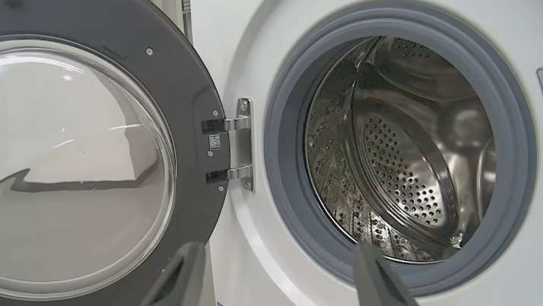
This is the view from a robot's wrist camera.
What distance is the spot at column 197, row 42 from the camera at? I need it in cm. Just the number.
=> 60.9
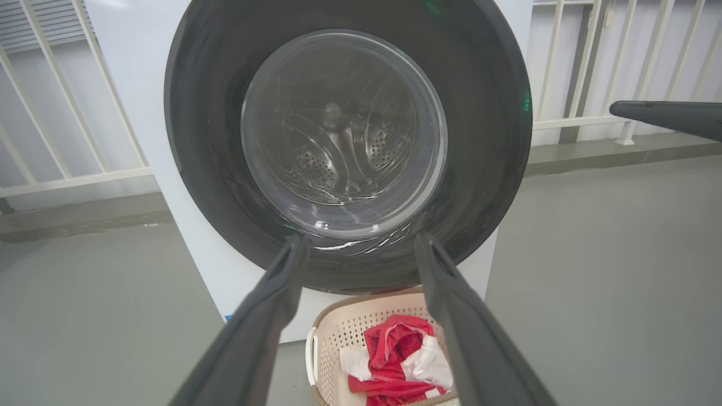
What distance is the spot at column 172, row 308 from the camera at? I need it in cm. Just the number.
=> 83.6
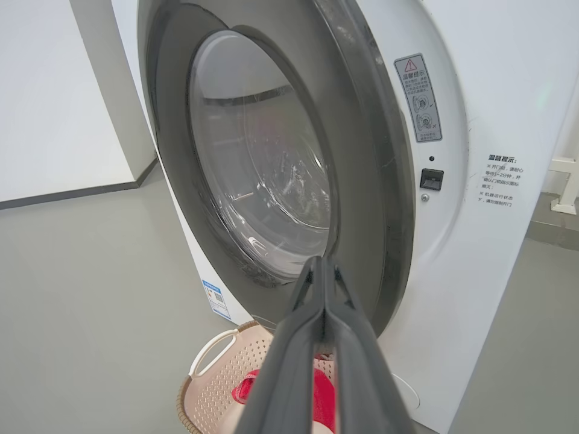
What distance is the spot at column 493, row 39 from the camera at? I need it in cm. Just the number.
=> 23.6
